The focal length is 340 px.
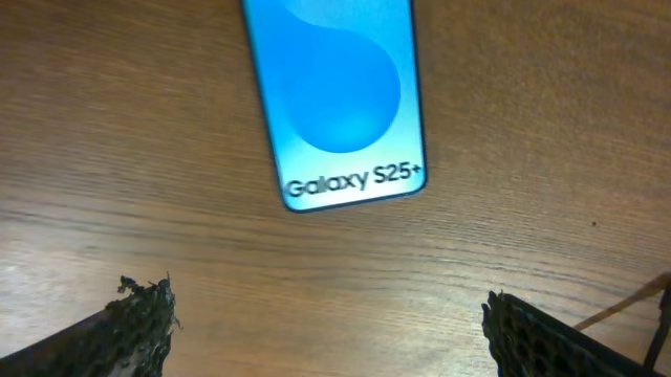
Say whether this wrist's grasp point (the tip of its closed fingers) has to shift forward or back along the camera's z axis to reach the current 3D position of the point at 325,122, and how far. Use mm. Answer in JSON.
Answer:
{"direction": "forward", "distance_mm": 70}

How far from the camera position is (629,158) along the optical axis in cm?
19.0

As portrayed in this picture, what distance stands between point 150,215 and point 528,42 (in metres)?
0.216

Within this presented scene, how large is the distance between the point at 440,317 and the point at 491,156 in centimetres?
10.3

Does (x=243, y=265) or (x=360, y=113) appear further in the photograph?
(x=243, y=265)

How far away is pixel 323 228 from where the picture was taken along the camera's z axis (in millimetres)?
190

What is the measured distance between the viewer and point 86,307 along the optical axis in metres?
0.193

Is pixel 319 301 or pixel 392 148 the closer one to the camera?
pixel 392 148

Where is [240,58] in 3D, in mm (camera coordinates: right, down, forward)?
(-46, -63, 164)

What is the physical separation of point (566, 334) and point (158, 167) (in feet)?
0.589

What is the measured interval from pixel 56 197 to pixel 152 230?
51 mm

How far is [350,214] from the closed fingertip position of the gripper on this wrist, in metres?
0.096

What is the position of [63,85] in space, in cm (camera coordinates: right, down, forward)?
(-13.1, -5.0, 16.2)

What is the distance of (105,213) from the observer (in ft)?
0.589

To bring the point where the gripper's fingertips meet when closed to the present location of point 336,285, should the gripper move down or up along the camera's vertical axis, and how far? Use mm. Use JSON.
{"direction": "down", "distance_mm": 23}

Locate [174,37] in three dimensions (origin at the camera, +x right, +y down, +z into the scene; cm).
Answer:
(-7.6, -7.2, 16.0)

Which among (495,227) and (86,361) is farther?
(495,227)

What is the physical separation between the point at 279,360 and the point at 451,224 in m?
0.134

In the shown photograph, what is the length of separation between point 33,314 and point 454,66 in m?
0.269

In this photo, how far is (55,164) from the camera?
6.74 inches

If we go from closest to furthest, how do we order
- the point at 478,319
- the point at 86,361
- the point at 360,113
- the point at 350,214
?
the point at 86,361
the point at 360,113
the point at 350,214
the point at 478,319

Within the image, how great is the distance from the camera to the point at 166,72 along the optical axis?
6.44 inches

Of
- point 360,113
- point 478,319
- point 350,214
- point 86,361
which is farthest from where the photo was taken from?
point 478,319

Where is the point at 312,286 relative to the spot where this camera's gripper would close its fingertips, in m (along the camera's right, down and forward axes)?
(-0.013, 0.023, 0.103)

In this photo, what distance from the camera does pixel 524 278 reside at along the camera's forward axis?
0.676 feet

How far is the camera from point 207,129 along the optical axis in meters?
0.172

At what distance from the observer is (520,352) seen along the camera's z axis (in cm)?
8.1
